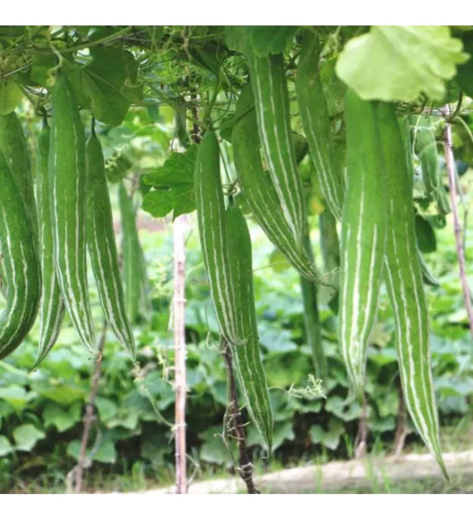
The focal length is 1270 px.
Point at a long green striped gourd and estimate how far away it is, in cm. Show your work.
Pixel: (406, 286)
Opposite edges: (384, 103), (445, 474)
Span in the image = √((445 − 384)² + (474 − 103)²) = 376 px
Real span ≈ 52.3 cm
Distance = focal length × real span ÷ span in the image = 1270 × 52.3 ÷ 376 = 176.7 cm
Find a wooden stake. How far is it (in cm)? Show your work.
Pixel: (180, 352)
Opposite edges: (180, 215), (180, 493)
Span in the image = 493 − 215 = 278 px
Real span ≈ 78.7 cm
Distance = focal length × real span ÷ span in the image = 1270 × 78.7 ÷ 278 = 359.5 cm
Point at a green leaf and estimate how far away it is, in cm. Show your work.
Pixel: (400, 62)
Opposite edges: (335, 69), (467, 55)
Span in the image = √((467 − 335)² + (69 − 55)²) = 133 px
Real span ≈ 16.5 cm
Distance = focal length × real span ÷ span in the image = 1270 × 16.5 ÷ 133 = 157.6 cm
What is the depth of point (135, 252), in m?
3.882
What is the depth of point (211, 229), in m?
1.964
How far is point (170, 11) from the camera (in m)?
1.885
